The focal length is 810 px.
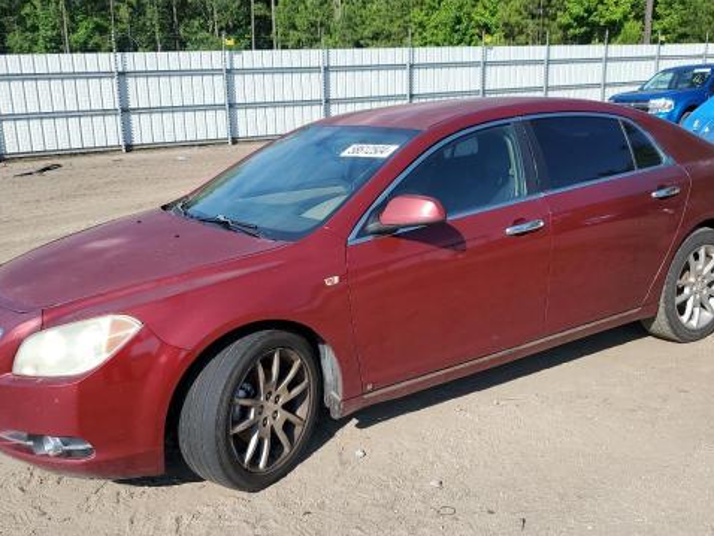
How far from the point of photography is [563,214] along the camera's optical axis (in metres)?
4.40

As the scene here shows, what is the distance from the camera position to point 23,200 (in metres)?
12.7

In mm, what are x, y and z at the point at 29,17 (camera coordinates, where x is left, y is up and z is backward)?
(22814, 17438, -57061)

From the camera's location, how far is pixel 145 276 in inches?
136

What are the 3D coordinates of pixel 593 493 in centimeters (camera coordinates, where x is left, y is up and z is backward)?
(-104, -99, -355)

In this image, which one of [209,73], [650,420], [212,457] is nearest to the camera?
[212,457]

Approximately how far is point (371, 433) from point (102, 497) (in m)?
1.35

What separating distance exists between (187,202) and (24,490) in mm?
1826

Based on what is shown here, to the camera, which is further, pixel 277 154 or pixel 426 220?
pixel 277 154

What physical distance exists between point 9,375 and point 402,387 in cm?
178

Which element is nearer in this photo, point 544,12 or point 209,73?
point 209,73

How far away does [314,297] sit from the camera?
142 inches

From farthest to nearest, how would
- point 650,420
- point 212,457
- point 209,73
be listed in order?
point 209,73, point 650,420, point 212,457

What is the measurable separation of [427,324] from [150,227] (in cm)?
153

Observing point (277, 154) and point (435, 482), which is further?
point (277, 154)

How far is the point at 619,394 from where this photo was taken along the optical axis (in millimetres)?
4571

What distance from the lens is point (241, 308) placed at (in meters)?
3.40

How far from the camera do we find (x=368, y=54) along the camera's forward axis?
74.1 ft

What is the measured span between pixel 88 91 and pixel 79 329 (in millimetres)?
17395

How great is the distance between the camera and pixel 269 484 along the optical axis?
363 cm

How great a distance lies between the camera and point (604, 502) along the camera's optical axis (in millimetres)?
3472

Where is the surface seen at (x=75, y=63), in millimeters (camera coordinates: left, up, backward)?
(6502, 4719, -18912)

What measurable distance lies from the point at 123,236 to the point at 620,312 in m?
2.89
